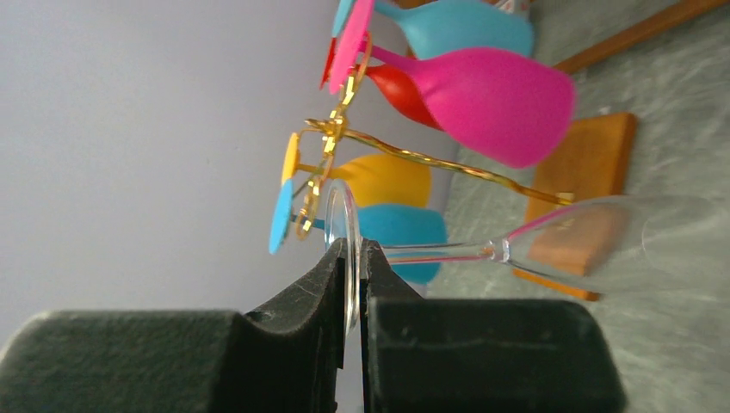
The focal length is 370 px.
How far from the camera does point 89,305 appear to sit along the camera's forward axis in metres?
0.594

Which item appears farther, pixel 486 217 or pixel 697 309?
pixel 486 217

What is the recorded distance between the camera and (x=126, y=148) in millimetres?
595

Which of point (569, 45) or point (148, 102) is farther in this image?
point (148, 102)

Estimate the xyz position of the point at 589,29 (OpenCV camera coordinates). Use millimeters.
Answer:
(294, -236, 499)

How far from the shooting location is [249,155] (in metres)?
0.652

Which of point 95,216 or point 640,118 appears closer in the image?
point 640,118

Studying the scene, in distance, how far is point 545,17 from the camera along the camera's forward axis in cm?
58.9

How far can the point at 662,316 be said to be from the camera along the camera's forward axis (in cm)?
34.4

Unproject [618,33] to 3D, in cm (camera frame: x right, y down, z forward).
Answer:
(28.8, -20.0, 43.1)

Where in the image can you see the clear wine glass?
[448,251]

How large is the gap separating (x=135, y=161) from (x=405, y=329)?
0.691 m

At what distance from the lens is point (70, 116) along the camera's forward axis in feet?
1.868

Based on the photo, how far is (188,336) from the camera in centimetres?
3.3

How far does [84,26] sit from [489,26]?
0.603 meters

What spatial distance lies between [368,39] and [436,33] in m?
0.124

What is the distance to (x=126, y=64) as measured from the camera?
1.924 ft

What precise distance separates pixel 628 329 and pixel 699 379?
6.6 centimetres
